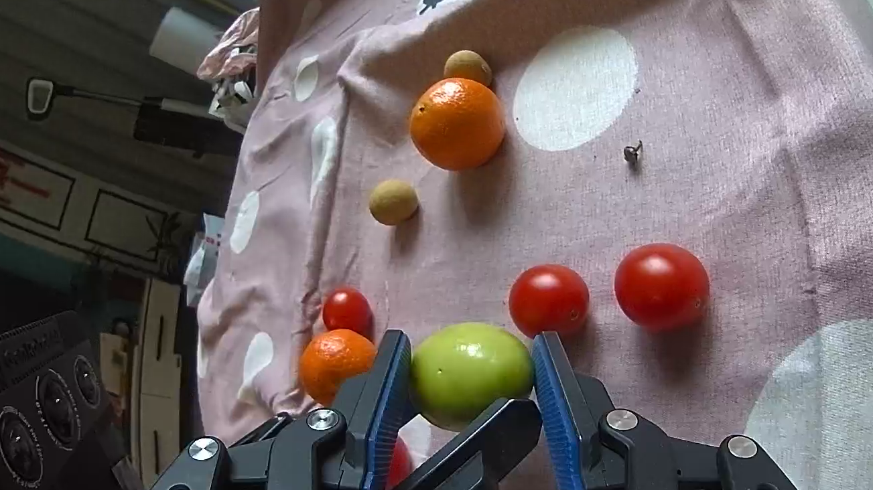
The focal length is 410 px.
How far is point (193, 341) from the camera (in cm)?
167.1
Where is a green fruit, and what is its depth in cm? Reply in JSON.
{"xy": [472, 374], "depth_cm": 10.5}
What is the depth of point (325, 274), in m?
0.23
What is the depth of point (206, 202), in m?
1.90
